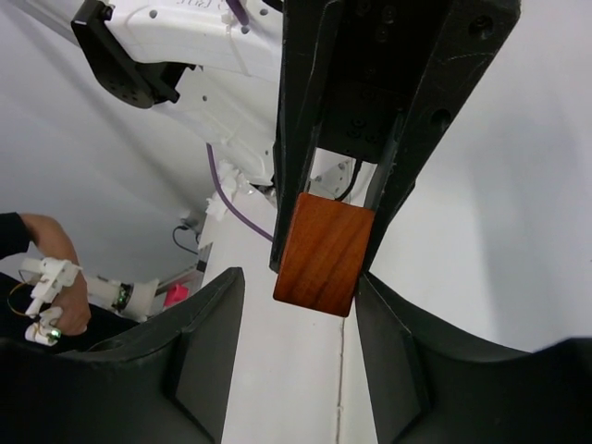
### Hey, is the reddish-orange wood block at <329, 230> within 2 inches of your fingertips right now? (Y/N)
Y

